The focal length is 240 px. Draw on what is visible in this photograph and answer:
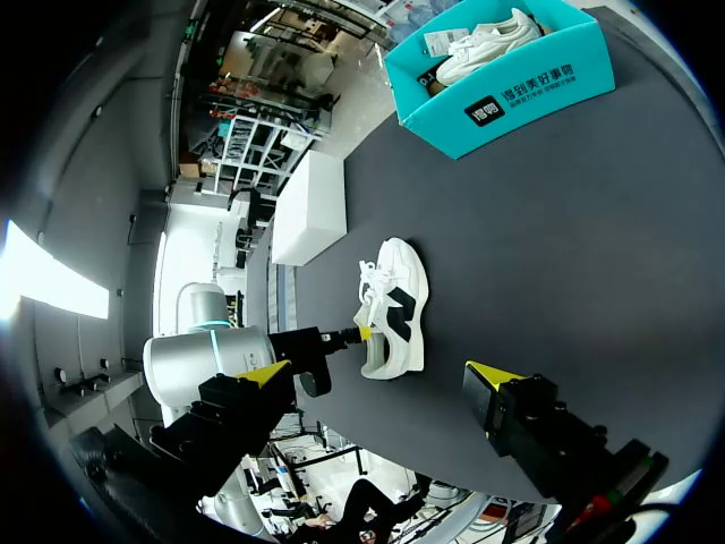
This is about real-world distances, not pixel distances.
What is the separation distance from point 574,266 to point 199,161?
5.16 metres

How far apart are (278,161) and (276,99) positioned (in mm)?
1456

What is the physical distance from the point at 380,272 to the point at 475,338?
0.22 metres

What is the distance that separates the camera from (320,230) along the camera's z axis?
679mm

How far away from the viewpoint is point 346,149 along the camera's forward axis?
97.77 inches

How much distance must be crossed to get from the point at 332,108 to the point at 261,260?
276.3 centimetres

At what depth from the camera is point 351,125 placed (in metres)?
2.44

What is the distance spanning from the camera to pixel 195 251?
11.880 ft

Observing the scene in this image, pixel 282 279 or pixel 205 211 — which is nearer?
pixel 282 279

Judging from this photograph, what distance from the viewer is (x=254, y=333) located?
0.29 meters

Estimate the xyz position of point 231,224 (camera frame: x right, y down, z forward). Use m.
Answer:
(-2.937, -1.073, 3.994)

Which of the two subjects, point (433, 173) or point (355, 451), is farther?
point (355, 451)

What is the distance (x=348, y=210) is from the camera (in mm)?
735

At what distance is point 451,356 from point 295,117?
3619 millimetres

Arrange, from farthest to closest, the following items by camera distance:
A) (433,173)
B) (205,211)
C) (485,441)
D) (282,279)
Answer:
1. (205,211)
2. (282,279)
3. (433,173)
4. (485,441)

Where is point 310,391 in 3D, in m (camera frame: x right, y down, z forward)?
(-0.109, 0.180, 0.340)

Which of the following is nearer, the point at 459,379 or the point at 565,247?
the point at 565,247

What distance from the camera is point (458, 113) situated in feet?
0.99

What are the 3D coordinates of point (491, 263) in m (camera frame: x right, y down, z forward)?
(0.188, -0.026, 0.370)

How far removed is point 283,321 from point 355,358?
2.463ft

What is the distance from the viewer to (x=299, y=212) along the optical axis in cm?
69.3

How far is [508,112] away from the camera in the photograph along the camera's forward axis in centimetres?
28.2

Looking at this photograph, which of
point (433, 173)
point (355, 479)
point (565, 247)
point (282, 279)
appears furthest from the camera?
point (355, 479)
